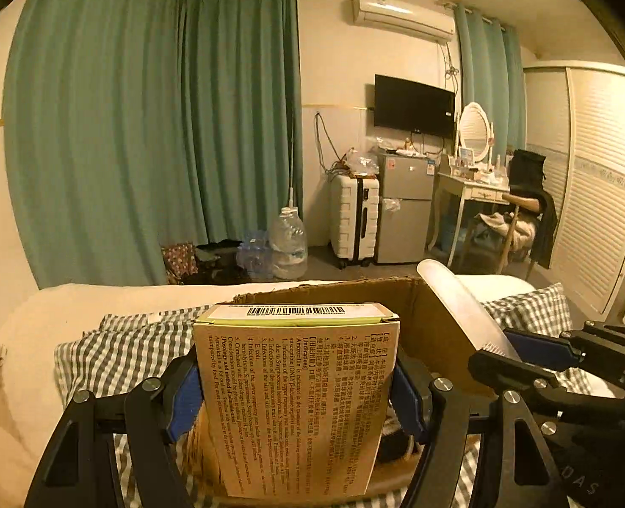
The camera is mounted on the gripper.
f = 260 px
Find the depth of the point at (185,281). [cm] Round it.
150
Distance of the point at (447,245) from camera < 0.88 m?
Nope.
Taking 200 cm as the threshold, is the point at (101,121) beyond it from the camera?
Nope.
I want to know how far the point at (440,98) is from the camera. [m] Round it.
1.66
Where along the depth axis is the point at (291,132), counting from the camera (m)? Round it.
1.83
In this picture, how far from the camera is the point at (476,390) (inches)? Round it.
8
